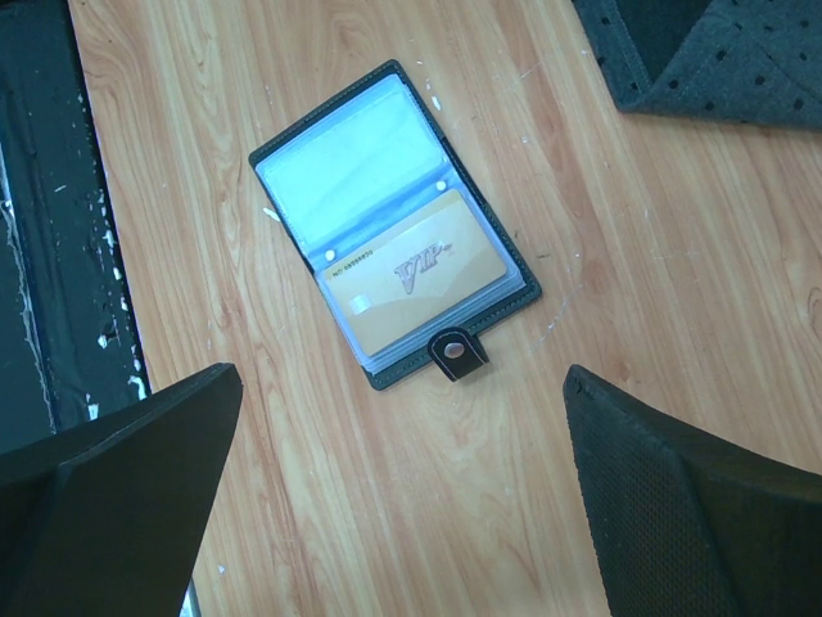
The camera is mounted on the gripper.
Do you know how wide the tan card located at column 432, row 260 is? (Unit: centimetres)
Maybe 5.3 centimetres.
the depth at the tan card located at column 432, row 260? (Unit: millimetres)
Approximately 287 millimetres.
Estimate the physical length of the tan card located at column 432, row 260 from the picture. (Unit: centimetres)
It comes to about 8.5 centimetres.
